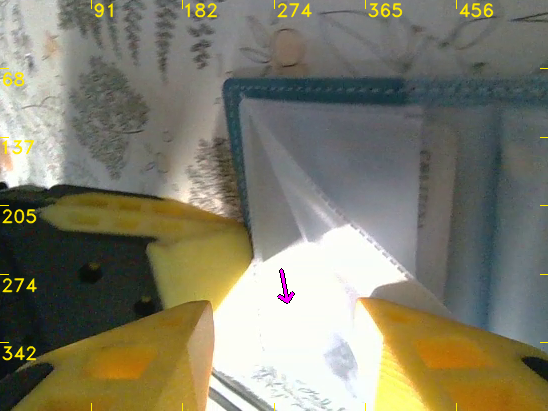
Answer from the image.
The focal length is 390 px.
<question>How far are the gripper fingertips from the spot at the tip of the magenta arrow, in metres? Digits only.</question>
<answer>0.044</answer>
